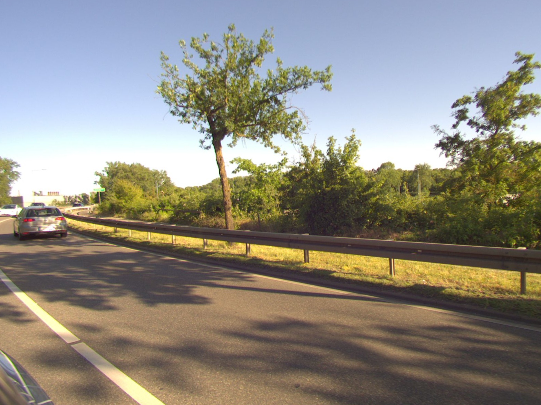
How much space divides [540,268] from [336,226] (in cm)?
705

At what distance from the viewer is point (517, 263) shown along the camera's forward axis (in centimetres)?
443

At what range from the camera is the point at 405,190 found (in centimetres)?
1136

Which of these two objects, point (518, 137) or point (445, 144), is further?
point (445, 144)

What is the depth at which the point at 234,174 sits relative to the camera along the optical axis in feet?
55.1

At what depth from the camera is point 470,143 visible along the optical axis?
14587mm

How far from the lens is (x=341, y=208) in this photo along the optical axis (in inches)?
438

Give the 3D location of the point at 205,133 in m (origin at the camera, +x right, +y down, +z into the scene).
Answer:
(-1.94, -2.04, 10.51)

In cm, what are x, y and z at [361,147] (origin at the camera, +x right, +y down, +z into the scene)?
(295, -173, 1104)

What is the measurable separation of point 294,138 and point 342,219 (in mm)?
3013

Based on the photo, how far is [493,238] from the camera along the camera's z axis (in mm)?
7799

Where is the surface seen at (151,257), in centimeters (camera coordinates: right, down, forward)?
(-350, 158, 1035)

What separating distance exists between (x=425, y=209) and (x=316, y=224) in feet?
11.7

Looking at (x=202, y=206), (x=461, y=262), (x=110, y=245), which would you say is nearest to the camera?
(x=461, y=262)

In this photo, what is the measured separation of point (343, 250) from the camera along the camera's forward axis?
6.38 m

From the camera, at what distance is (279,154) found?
13.3m

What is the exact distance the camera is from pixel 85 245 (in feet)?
45.3

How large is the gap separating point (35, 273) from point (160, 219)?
1366 centimetres

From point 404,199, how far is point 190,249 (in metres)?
7.09

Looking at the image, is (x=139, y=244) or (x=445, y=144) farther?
(x=445, y=144)

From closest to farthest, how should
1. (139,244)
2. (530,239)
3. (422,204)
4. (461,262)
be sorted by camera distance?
(461,262), (530,239), (422,204), (139,244)

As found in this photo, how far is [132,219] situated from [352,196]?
19.2m

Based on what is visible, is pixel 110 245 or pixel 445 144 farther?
pixel 445 144
